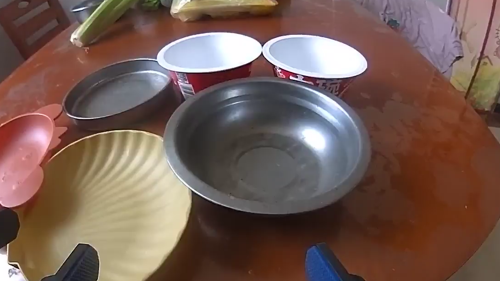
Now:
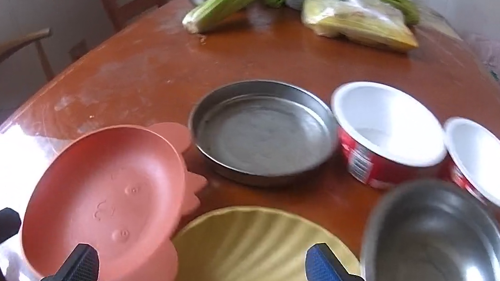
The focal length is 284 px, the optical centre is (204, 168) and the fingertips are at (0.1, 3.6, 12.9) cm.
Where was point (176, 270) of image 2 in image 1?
[41, 181]
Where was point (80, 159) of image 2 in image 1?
out of view
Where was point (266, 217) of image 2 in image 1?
[106, 137]
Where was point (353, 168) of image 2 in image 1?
[185, 95]
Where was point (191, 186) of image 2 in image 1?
[56, 134]
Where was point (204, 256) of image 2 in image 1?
[68, 177]
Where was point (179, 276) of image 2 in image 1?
[45, 185]
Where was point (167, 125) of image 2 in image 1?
[47, 107]
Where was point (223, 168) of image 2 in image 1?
[85, 121]
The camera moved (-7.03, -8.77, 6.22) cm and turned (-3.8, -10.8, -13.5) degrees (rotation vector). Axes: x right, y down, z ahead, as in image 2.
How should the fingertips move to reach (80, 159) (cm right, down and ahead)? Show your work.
In image 1: out of view, so can't triangulate
Depth ≈ 24.4 cm
Right of the camera ≈ -11.4 cm
Down from the camera ≈ -0.9 cm
From the fingertips = (right, down, depth) - fingertips = (-11.4, -0.9, 24.4) - (0.1, 3.6, 12.9) = (-11.5, -4.5, 11.5) cm
Between the fingers? no
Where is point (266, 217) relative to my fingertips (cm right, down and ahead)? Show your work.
In image 1: (106, 137)
Lens distortion: small
With the camera's turn undone = (106, 137) rotated by (3.8, 10.8, 13.5) degrees = (173, 104)
Shift in y = 104 - 217 = -113 px
Pixels from centre = 104 - 168 = -64 px
Depth = (focal length · move down - pixels from centre · move ahead) / shift = (284 · (-8.77) - (-64) · 6.22) / (-113) = (-2490.68 - (-398.08)) / (-113) = -2092.6 / (-113) = 18.5 cm
Right of the camera ≈ 4.2 cm
Down from the camera ≈ 3.3 cm
From the fingertips = (right, down, depth) - fingertips = (4.2, 3.3, 18.5) - (0.1, 3.6, 12.9) = (4.1, -0.3, 5.6) cm
Between the fingers? no
